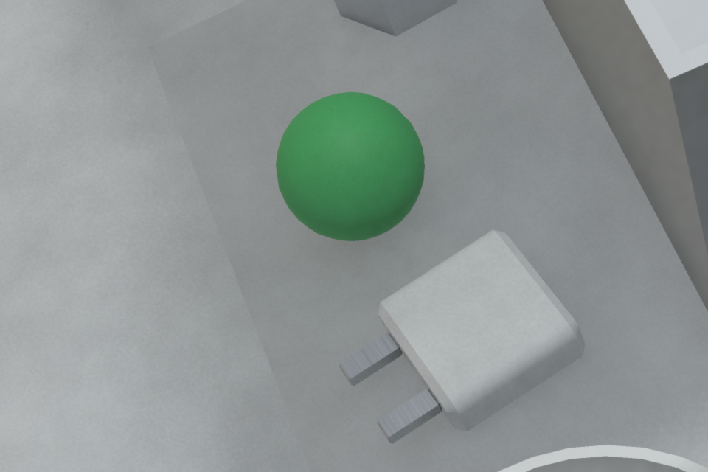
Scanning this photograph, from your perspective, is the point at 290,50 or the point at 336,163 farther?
the point at 290,50

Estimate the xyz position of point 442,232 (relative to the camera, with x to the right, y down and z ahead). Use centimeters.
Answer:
(2.6, -0.1, 52.8)

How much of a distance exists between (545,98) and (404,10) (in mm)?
55

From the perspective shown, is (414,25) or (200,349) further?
(414,25)

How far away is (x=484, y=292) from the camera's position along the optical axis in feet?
1.61

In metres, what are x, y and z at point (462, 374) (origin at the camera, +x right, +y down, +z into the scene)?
(0.029, 0.037, 0.480)

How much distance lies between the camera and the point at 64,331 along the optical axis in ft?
1.79

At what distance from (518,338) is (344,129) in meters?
0.08

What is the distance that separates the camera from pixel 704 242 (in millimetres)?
438

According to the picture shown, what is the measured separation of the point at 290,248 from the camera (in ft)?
1.77

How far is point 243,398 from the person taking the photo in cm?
51.7

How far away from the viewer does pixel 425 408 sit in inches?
19.11

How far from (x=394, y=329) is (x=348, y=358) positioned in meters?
0.02

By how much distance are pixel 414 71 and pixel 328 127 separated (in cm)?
6.8

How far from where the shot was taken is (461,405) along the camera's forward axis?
0.48 meters

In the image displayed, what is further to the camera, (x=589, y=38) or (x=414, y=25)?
(x=414, y=25)

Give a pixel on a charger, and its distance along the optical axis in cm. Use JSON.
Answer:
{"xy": [470, 336], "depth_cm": 48.6}

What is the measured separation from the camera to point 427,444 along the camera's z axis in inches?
19.35
